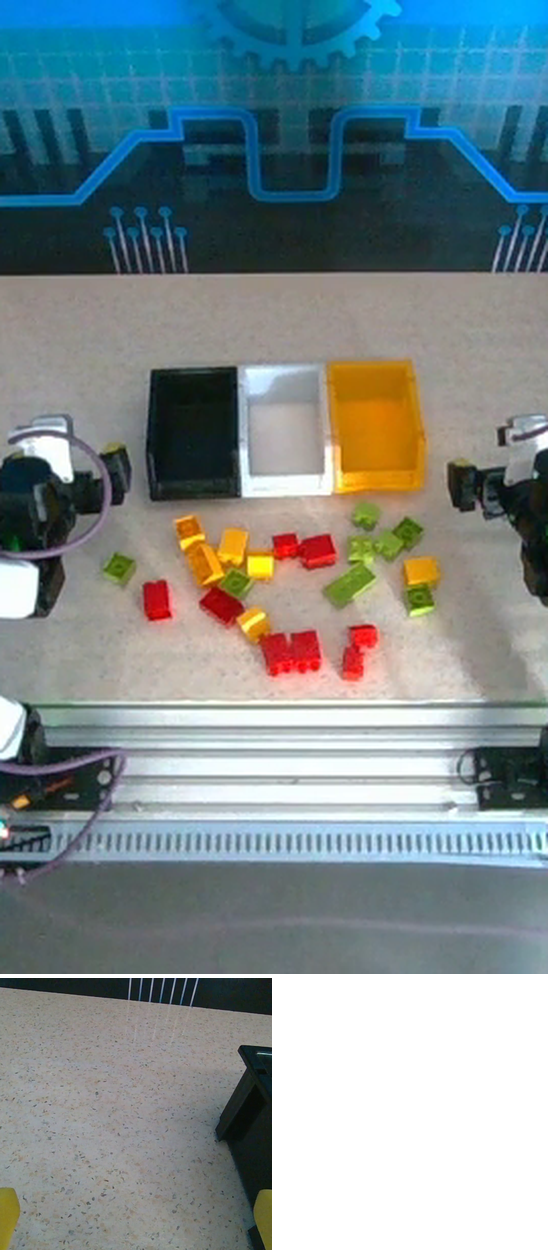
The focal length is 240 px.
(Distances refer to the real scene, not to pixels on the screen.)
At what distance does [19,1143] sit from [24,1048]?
14.7 centimetres

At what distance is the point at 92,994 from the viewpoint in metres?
0.41

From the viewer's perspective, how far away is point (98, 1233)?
158 millimetres

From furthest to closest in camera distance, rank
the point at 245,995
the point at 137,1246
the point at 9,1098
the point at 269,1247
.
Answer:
the point at 245,995
the point at 9,1098
the point at 137,1246
the point at 269,1247

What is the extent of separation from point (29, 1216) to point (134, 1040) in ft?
0.81

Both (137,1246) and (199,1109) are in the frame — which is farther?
(199,1109)

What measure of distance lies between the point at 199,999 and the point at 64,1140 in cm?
35.5

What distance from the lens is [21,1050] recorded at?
28.6 cm

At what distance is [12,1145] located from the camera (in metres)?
0.20

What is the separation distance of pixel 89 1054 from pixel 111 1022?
3.58 inches

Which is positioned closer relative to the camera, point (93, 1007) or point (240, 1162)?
point (240, 1162)

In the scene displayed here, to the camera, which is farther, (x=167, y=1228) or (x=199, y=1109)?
(x=199, y=1109)

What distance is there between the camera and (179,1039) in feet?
1.12

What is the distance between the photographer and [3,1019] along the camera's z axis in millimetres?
332

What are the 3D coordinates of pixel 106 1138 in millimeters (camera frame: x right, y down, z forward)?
(-26, 22, 211)

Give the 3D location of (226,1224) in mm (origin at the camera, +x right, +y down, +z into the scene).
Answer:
(65, 79, 171)

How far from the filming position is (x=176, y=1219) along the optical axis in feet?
0.56

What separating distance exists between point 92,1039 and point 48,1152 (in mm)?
181

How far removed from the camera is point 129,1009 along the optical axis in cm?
39.0

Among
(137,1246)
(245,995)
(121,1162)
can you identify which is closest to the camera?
(137,1246)

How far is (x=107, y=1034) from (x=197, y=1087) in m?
0.15

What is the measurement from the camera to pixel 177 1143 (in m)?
0.22

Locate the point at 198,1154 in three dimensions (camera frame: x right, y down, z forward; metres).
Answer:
(0.055, 0.035, 0.210)
